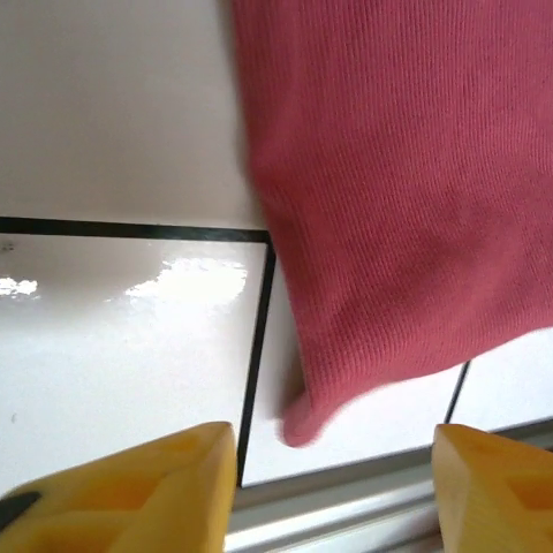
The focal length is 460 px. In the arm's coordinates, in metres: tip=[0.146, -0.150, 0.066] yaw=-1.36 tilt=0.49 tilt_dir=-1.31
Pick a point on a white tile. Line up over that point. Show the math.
White tile: at (104, 346)
Where the gripper would land: (241, 317)
Gap right in the image ≈ -0.039 m
Gap up in the image ≈ 0.000 m
Image right, in the arm's axes = (cos(yaw), sin(yaw)) = (cos(-1.36), sin(-1.36)) = (0.209, -0.978)
Image up, in the arm's axes = (-sin(yaw), cos(yaw)) = (0.978, 0.209)
Move = gap right · image right + gap up · image up = -0.039 · (0.209, -0.978) + 0.000 · (0.978, 0.209) = (-0.008, 0.038) m
Target = tip + move = (0.146, -0.150) + (-0.008, 0.038) = (0.138, -0.112) m
Length of the move = √((-0.008)² + 0.038²) = 0.039 m
Lined up to begin with (within 0.02 m)? 0.039 ≥ 0.02, so no
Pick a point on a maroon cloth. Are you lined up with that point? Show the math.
Maroon cloth: at (472, 167)
Where the gripper would land: (241, 317)
Gap right in the image ≈ 0.082 m
Gap up in the image ≈ 0.040 m
Image right, in the arm's axes = (cos(yaw), sin(yaw)) = (cos(-1.36), sin(-1.36)) = (0.209, -0.978)
Image up, in the arm's axes = (-sin(yaw), cos(yaw)) = (0.978, 0.209)
Move = gap right · image right + gap up · image up = 0.082 · (0.209, -0.978) + 0.040 · (0.978, 0.209) = (0.056, -0.072) m
Target = tip + move = (0.146, -0.150) + (0.056, -0.072) = (0.202, -0.222) m
Length of the move = √(0.056² + (-0.072)²) = 0.091 m
Lined up (within 0.02 m)? 0.091 ≥ 0.02, so no
